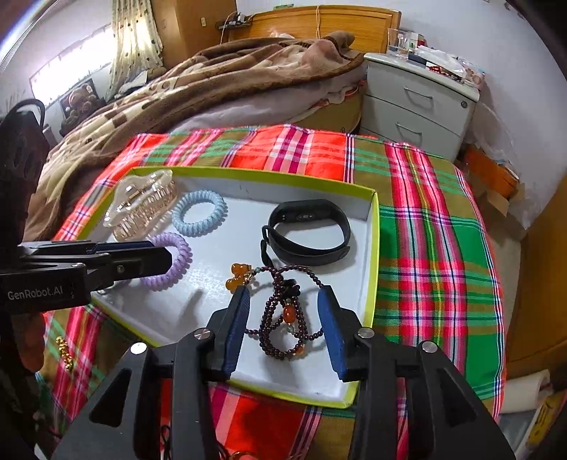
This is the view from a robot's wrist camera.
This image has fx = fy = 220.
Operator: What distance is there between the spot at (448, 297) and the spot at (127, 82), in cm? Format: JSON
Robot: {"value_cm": 269.2}
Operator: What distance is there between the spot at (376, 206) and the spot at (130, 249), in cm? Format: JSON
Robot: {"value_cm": 17.2}
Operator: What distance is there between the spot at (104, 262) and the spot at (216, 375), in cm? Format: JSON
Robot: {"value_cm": 8.8}
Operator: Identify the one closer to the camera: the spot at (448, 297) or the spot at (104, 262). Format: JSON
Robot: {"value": "spot at (104, 262)"}
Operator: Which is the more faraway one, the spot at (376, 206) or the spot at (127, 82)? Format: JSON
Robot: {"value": "spot at (127, 82)"}
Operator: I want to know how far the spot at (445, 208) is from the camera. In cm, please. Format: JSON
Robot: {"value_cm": 18.3}
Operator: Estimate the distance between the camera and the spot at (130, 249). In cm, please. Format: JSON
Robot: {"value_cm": 11.4}
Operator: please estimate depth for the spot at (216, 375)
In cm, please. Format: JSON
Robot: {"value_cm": 6.4}
